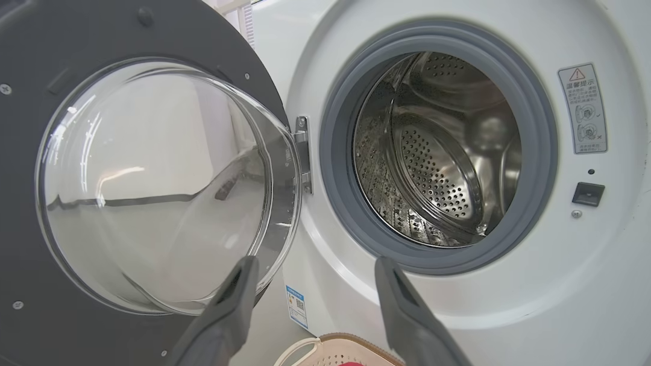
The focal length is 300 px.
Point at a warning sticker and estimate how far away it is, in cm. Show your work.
Location: (579, 76)
Endpoints: (576, 66), (593, 153)
Size in pixels = √((593 - 576)² + (153 - 66)²) = 89 px
True size ≈ 8.2 cm
Depth = focal length · true size / size in pixels = 300 · 8.2 / 89 = 27.6 cm
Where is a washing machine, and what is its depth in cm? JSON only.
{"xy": [445, 136], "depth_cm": 69.4}
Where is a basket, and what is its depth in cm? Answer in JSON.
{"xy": [338, 347], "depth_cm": 56.7}
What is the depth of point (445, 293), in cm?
44.4
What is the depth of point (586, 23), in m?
0.238
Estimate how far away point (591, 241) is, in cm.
29.4
